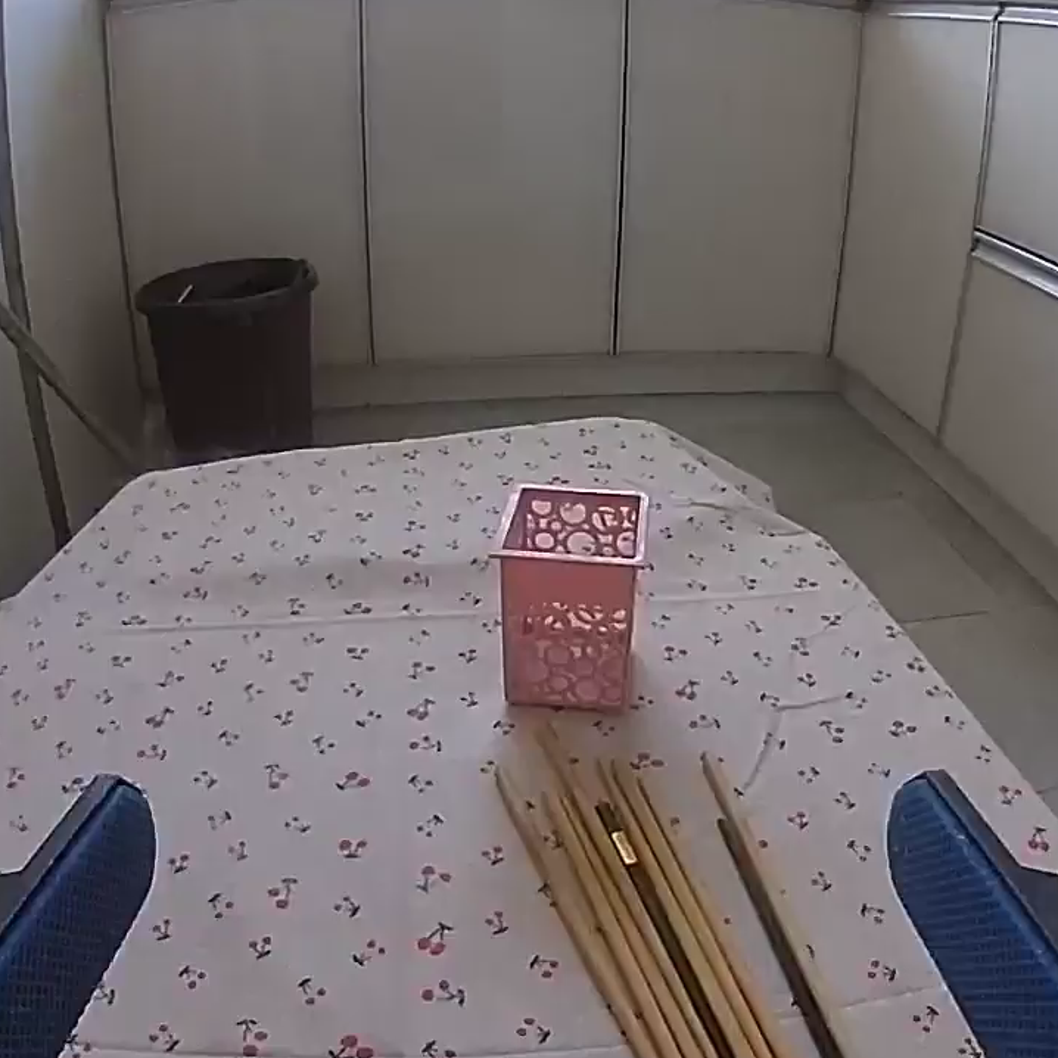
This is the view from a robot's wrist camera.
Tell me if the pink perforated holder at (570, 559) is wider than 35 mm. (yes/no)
yes
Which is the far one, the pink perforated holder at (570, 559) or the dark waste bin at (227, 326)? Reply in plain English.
Given the pink perforated holder at (570, 559) and the dark waste bin at (227, 326), the farther one from the lens is the dark waste bin.
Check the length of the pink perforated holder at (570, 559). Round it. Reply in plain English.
End to end, the pink perforated holder at (570, 559) spans about 5 in.
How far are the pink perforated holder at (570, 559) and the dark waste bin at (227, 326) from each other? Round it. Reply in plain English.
Measured in 3D, the distance from the pink perforated holder at (570, 559) to the dark waste bin at (227, 326) is 33 in.
